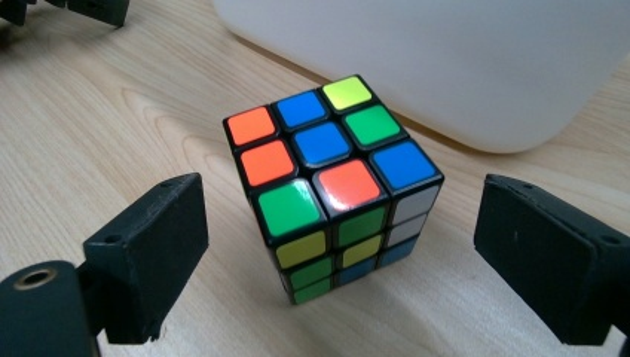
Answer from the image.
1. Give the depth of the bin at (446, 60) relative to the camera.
13.5cm.
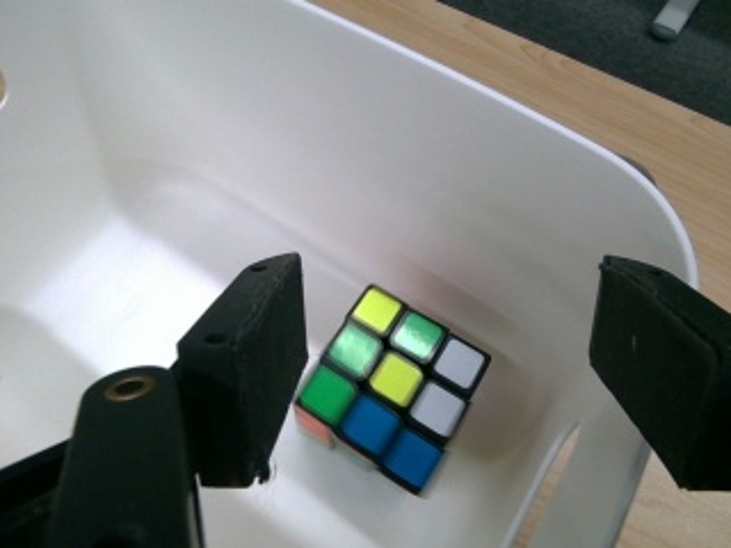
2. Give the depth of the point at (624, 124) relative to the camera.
30.5cm.
